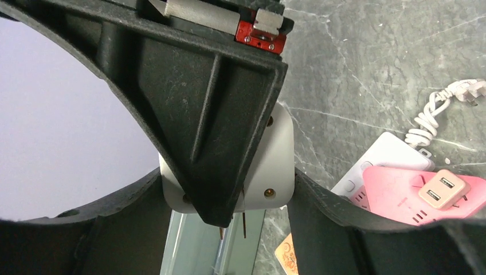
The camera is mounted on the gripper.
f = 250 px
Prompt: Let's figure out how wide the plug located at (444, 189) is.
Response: About 3.8 cm across.

